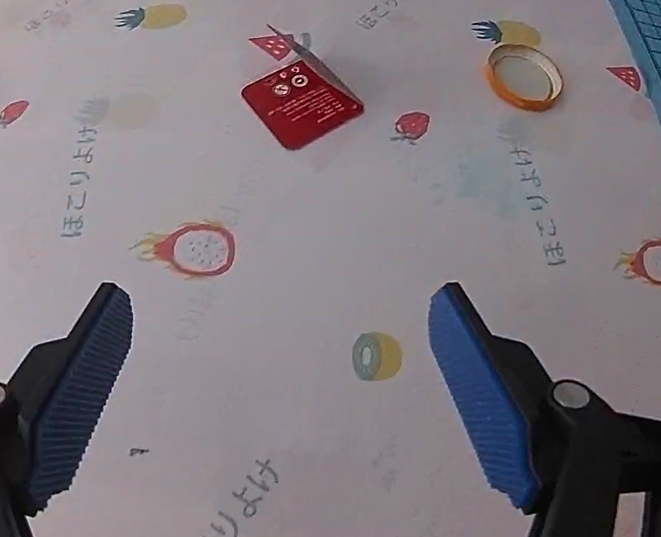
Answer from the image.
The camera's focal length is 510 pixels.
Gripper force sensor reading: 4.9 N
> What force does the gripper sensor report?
4.9 N
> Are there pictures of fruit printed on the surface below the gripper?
Yes, the surface has fruit pictures printed on it.
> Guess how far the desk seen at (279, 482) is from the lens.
23.3 cm
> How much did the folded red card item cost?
Can't tell from the photo
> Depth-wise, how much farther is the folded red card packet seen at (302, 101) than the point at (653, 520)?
25.1 cm
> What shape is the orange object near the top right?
A round ring
